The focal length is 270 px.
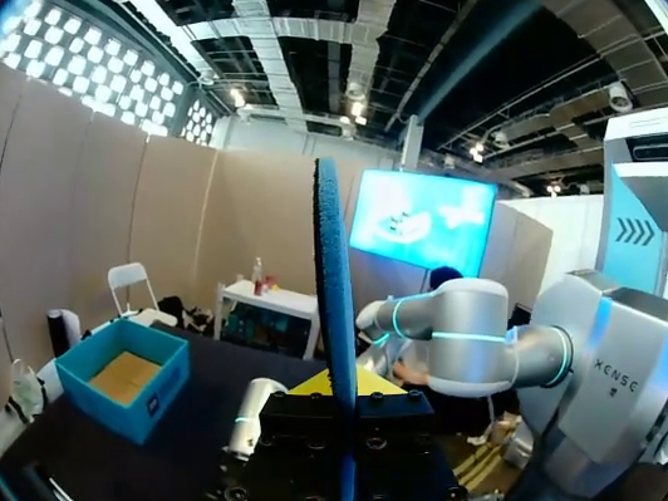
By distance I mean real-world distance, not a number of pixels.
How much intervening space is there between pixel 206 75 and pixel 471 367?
7.050 metres

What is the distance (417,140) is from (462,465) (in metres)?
5.918

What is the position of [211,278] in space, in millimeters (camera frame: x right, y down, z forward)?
(-1295, 277, 2585)

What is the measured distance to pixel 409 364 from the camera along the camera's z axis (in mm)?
1319

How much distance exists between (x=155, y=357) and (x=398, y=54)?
17.966 feet

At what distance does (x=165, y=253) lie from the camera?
7.435 ft

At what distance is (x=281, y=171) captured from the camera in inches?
94.93

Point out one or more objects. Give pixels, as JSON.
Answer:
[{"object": "insole", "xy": [332, 310]}]

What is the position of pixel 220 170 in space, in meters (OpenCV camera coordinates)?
(-1.186, -0.843, 2.504)

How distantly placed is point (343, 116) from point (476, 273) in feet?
19.714

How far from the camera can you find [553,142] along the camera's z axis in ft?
13.257

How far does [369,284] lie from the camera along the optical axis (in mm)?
2232

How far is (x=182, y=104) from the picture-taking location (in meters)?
5.214

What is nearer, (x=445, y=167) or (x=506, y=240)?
(x=506, y=240)

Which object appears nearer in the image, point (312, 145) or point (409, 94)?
point (409, 94)

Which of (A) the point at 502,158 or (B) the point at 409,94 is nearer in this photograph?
(B) the point at 409,94

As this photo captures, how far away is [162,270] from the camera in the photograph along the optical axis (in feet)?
7.443

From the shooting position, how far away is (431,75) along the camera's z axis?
4192mm
